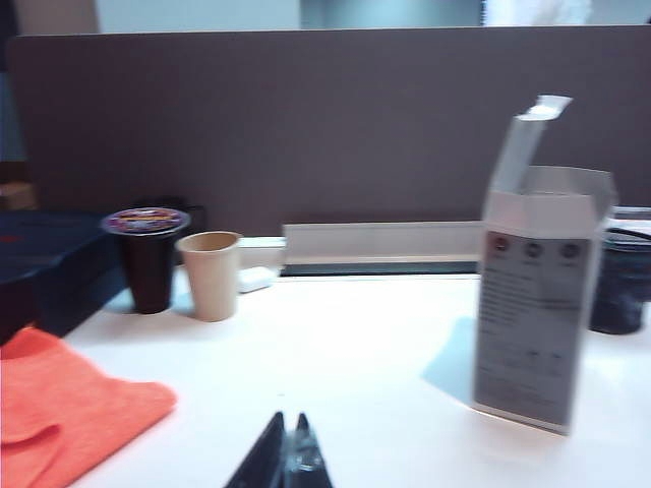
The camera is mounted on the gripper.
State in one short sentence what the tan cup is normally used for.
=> It is normally used for holding drinks.
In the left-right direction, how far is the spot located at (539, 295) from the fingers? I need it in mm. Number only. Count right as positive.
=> 156
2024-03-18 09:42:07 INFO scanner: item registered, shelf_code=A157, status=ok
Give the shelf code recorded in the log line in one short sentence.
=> The shelf code is A157.
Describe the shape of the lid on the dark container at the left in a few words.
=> Round and flat
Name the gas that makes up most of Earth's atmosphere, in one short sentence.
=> Nitrogen makes up most of Earth's atmosphere.
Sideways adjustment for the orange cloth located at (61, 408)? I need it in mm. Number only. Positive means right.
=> -223
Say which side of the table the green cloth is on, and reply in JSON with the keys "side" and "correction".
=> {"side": "left", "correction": "The cloth is orange-red, not green."}
